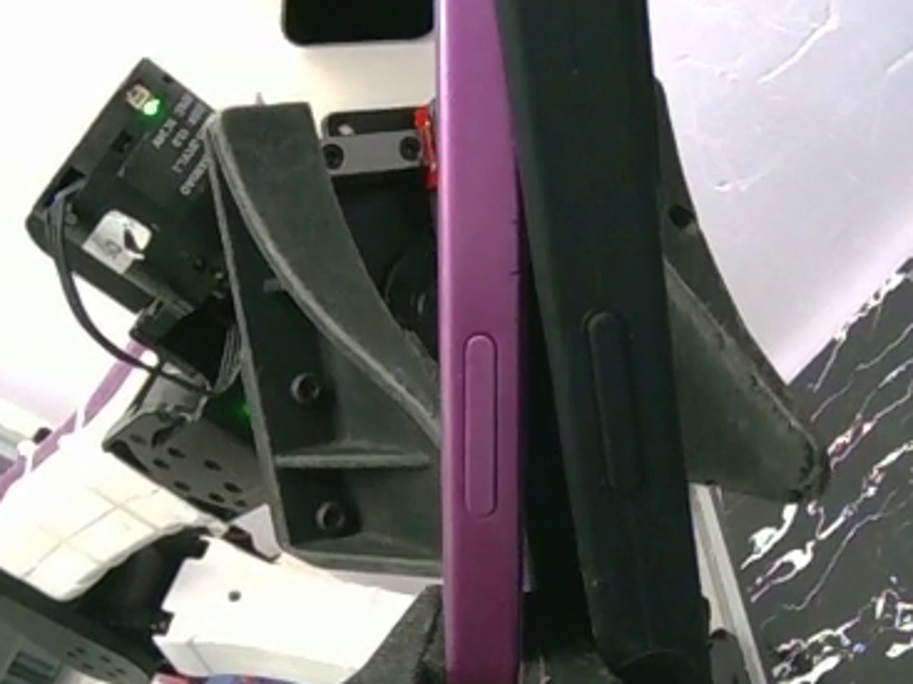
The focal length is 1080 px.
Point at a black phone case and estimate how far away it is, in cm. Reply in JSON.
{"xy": [598, 297], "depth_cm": 9.9}
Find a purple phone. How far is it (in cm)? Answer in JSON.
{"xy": [478, 371], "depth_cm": 10.0}
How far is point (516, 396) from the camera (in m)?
0.101
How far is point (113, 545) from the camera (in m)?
0.484
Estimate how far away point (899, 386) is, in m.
0.659
